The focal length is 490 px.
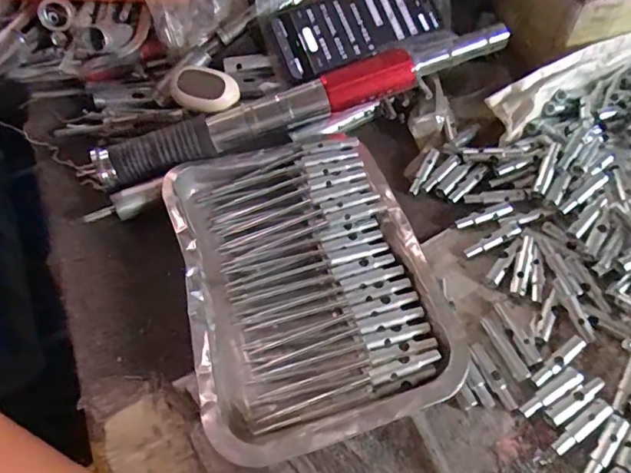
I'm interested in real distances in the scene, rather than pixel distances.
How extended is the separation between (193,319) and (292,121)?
8.21 inches

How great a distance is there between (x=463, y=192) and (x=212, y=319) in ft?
0.805

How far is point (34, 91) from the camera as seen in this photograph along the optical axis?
1.667 feet

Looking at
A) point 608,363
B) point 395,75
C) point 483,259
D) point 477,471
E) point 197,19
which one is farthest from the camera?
point 197,19

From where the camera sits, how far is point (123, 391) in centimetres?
35.8

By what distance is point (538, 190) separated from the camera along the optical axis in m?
0.423

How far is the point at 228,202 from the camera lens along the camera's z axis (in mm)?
431

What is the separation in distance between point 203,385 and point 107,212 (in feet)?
0.634

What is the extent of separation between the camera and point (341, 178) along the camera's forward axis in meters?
0.425

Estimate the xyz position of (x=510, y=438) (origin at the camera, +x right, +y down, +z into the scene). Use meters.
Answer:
(0.133, 0.138, 0.337)

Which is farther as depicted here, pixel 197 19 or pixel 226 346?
pixel 197 19

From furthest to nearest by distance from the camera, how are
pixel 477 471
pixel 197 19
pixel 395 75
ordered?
pixel 197 19
pixel 395 75
pixel 477 471

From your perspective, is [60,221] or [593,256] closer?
[593,256]

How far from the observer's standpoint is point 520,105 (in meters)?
0.447

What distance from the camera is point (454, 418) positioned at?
345 millimetres

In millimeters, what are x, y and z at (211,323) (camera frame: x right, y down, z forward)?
(-77, 65, 366)

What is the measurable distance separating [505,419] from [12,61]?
536 millimetres

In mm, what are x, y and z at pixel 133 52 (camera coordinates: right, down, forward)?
(-182, -185, 496)

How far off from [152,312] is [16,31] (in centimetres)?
31.5

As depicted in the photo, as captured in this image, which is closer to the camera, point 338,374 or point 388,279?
point 338,374

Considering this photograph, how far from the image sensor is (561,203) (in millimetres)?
416

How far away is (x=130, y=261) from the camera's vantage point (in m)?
0.426

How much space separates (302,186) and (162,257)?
136 mm
